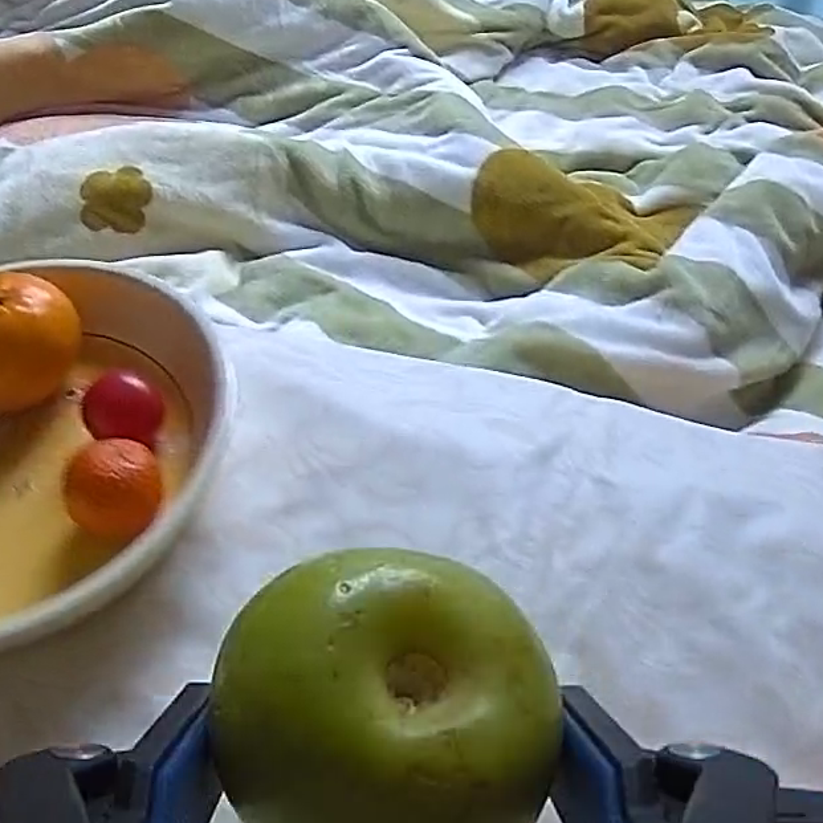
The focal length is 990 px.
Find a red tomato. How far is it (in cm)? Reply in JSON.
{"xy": [122, 406], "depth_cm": 35.0}
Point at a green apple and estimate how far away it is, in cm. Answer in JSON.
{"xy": [387, 717], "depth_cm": 11.2}
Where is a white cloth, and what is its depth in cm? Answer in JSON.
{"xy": [765, 558], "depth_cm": 32.5}
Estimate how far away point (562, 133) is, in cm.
86.7
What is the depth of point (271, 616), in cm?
12.0
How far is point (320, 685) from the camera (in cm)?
11.3
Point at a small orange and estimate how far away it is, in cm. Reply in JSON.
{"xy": [111, 485], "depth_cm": 31.8}
